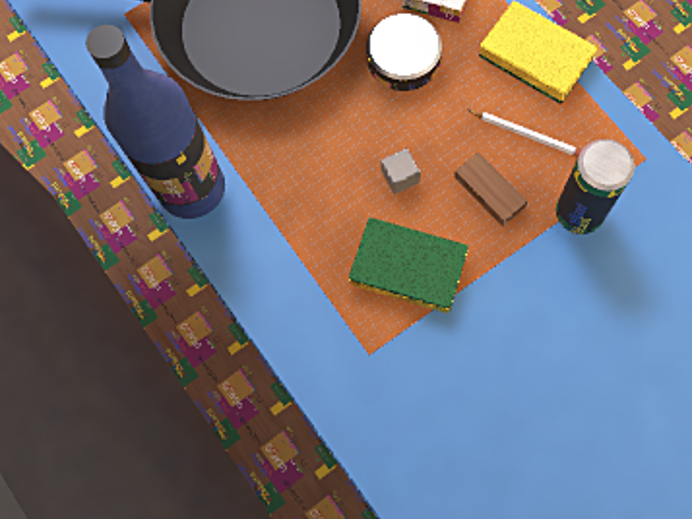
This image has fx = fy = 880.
Work out how far the sponge near (408, 264) is from the camera's viewpoint. In cm, please.
Answer: about 91.0 centimeters
Distance of the spot at (181, 204) from the lens in cm?
Answer: about 92.5 centimeters
Farther one, the spot at (541, 134) or the spot at (225, 496)?
Answer: the spot at (225, 496)
Camera distance of the spot at (235, 31) in cm?
Answer: about 102.9 centimeters
Which of the two, the spot at (619, 33) or the spot at (142, 47), is further from the camera?
Answer: the spot at (619, 33)
camera to the spot at (394, 86) distance pls
In cm, please.
Answer: about 98.6 centimeters
